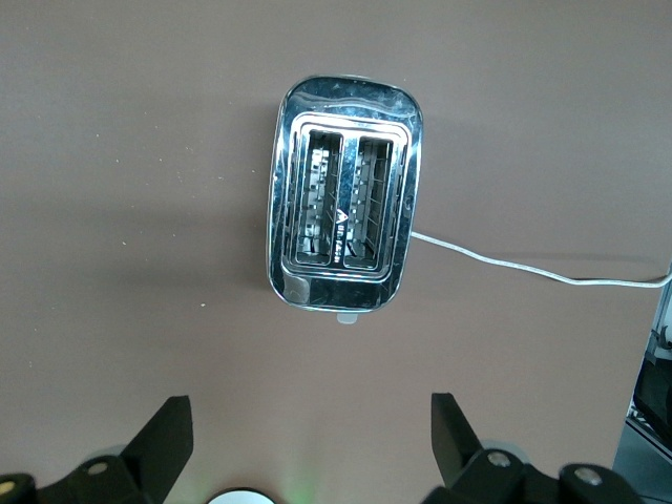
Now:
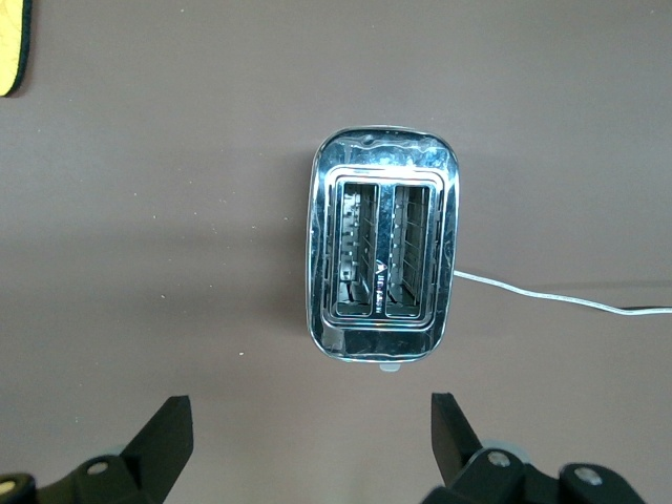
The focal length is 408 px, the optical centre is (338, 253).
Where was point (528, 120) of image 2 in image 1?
[498, 89]
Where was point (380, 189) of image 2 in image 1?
[345, 140]
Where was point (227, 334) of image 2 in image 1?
[189, 284]
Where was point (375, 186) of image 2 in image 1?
[340, 137]
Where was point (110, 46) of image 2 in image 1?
out of view
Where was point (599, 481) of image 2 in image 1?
on the gripper
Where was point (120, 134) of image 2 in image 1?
[82, 71]
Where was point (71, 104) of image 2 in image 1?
[28, 32]
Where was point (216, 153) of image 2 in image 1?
[184, 99]
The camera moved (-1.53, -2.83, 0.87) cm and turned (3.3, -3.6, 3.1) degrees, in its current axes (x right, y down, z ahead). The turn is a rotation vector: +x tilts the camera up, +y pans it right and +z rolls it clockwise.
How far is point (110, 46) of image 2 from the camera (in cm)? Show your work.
Match in image 1: out of view, so can't triangulate
Depth ≈ 55.0 cm
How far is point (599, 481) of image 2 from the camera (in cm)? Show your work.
Match in image 1: it moves with the camera, so can't triangulate
Depth ≈ 9.3 cm
